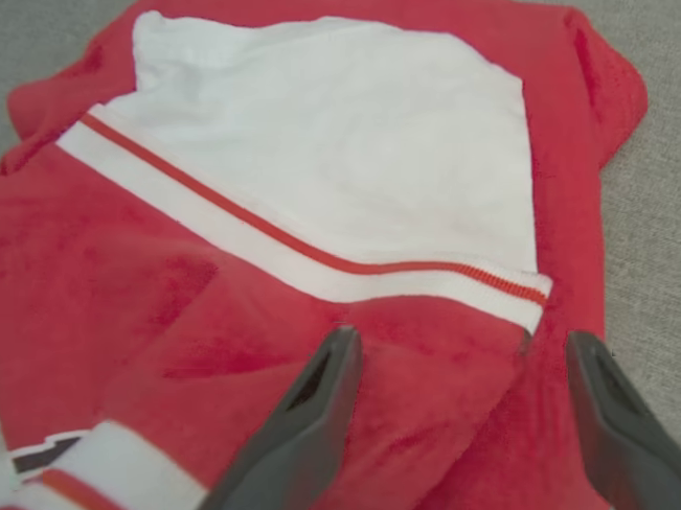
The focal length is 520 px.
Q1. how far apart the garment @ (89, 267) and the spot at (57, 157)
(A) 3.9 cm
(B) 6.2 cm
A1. (A)

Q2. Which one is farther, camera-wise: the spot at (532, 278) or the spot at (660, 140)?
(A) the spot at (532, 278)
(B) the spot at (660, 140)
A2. (B)

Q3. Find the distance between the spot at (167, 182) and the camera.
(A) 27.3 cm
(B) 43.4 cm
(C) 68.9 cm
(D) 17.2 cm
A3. (D)

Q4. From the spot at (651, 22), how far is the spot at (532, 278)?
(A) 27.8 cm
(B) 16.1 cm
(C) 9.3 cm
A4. (B)

